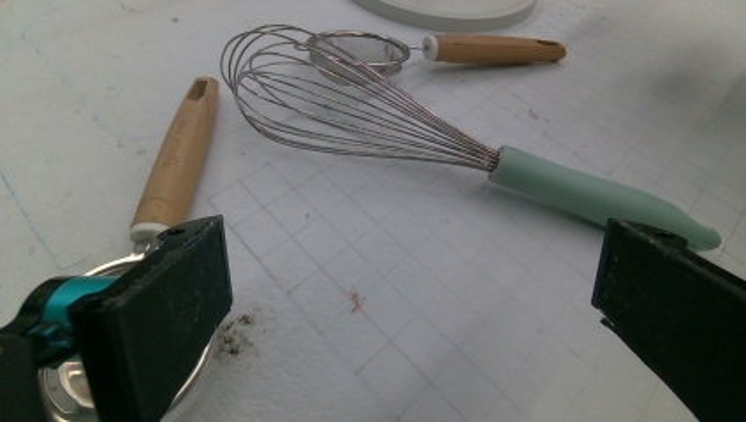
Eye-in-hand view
[request] Give me the width of the wooden handle at (x=451, y=48), please. A rough figure will do.
[reply] 0.02 meters.
